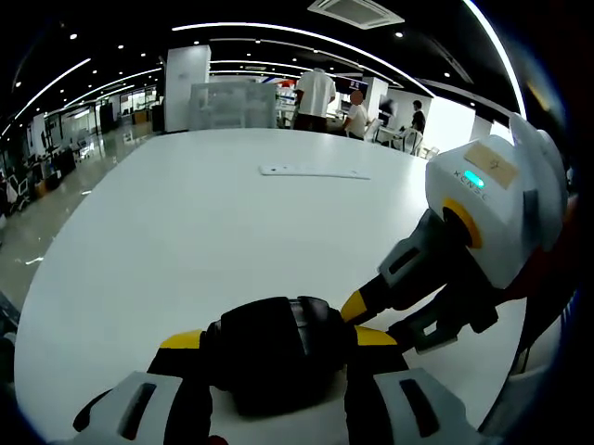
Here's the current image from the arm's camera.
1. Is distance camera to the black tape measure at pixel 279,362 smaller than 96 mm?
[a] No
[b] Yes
b
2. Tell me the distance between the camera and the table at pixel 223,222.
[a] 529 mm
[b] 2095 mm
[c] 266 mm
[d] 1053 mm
c
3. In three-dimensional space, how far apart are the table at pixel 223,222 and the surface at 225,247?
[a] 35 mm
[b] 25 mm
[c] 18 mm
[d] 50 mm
d
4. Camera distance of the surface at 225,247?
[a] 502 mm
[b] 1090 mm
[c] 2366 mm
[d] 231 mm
d
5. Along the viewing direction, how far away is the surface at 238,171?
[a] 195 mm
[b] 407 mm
b
